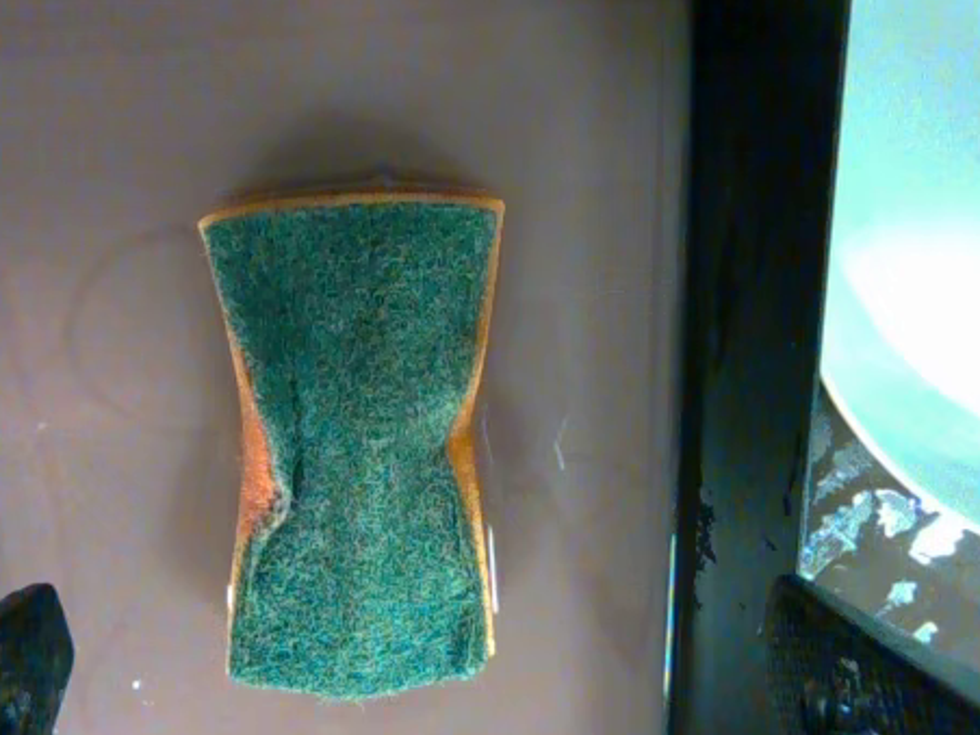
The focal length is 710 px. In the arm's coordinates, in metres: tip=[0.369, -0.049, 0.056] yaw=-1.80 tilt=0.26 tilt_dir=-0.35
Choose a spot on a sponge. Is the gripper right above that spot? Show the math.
Sponge: pixel (356, 447)
Spot straight below the gripper: (409, 516)
Error right in the picture ≈ -0.009 m
Error up in the picture ≈ 0.013 m
Picture right, in the arm's axes = (cos(yaw), sin(yaw)) = (cos(-1.80), sin(-1.80)) = (-0.227, -0.974)
Picture up, in the arm's axes = (-sin(yaw), cos(yaw)) = (0.974, -0.227)
Move = error right · picture right + error up · picture up = -0.009 · (-0.227, -0.974) + 0.013 · (0.974, -0.227) = (0.015, 0.006) m
New position = tip + move = (0.369, -0.049) + (0.015, 0.006) = (0.384, -0.043) m
Length of the move = √(0.015² + 0.006²) = 0.016 m
Lined up (within 0.02 m)? 0.016 < 0.02, so yes
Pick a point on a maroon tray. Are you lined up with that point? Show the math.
Maroon tray: pixel (7, 304)
Spot straight below the gripper: (409, 516)
Error right in the picture ≈ -0.081 m
Error up in the picture ≈ 0.036 m
Picture right, in the arm's axes = (cos(yaw), sin(yaw)) = (cos(-1.80), sin(-1.80)) = (-0.227, -0.974)
Picture up, in the arm's axes = (-sin(yaw), cos(yaw)) = (0.974, -0.227)
Move = error right · picture right + error up · picture up = -0.081 · (-0.227, -0.974) + 0.036 · (0.974, -0.227) = (0.053, 0.071) m
New position = tip + move = (0.369, -0.049) + (0.053, 0.071) = (0.422, 0.022) m
Length of the move = √(0.053² + 0.071²) = 0.089 m
Lined up (within 0.02 m)? 0.089 ≥ 0.02, so no
